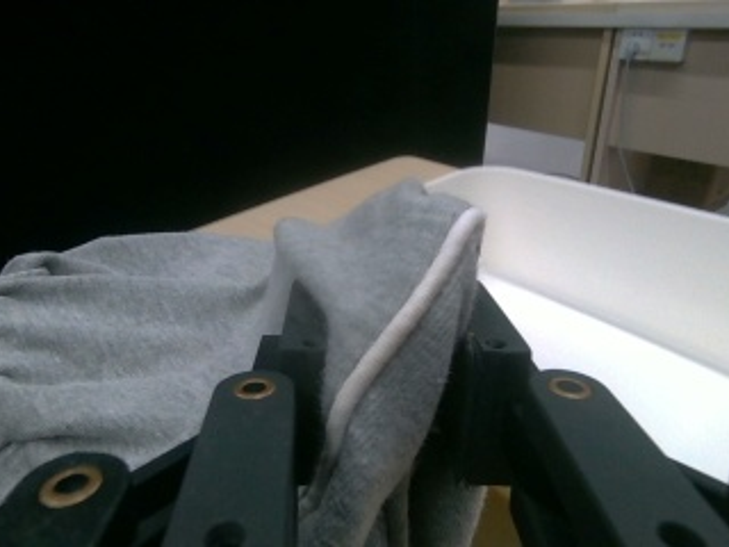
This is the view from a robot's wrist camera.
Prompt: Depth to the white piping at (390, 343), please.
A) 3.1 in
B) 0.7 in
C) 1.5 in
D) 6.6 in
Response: A

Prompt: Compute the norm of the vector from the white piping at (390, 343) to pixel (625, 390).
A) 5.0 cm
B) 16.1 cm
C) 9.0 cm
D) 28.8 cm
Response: D

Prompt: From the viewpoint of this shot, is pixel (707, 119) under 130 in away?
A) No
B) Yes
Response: B

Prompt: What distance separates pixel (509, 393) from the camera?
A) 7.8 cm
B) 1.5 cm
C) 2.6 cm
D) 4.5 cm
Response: A

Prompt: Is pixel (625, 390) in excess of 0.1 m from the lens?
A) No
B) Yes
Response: B

